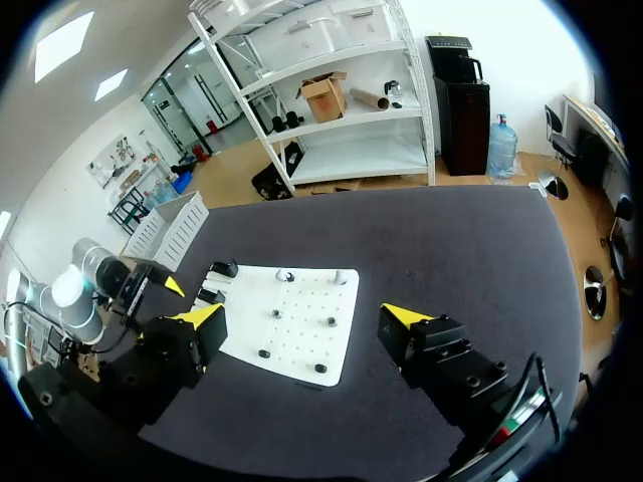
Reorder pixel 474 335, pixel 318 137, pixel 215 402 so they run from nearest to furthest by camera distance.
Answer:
pixel 474 335
pixel 215 402
pixel 318 137

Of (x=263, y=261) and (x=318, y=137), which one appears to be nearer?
(x=263, y=261)

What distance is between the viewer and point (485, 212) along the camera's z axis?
0.26m

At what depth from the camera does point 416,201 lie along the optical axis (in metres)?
0.33

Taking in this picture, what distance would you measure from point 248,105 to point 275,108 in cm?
190.1

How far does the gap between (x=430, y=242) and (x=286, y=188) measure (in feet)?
5.29

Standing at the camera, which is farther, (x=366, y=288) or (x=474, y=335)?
(x=366, y=288)

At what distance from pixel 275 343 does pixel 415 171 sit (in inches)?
55.08

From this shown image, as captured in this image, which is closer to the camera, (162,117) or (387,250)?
(387,250)

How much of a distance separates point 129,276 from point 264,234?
0.957 feet

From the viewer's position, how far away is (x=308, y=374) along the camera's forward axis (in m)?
0.21

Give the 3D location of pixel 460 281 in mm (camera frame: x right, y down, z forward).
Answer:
(196, 61, 219)

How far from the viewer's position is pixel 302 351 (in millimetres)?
237

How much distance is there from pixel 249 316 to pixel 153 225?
65.6cm

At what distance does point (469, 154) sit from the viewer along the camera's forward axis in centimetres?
108.7

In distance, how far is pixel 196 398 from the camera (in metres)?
0.23

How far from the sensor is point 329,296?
0.906ft

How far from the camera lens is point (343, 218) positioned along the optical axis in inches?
14.55

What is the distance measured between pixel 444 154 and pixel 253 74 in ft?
9.26

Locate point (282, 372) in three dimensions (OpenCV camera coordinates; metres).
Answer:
(-0.033, 0.174, 0.226)

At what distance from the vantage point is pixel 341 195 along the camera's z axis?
1.352ft

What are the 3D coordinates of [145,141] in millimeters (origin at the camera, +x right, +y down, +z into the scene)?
(-3309, -1889, 3036)

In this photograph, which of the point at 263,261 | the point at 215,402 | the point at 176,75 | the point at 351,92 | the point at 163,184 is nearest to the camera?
the point at 215,402
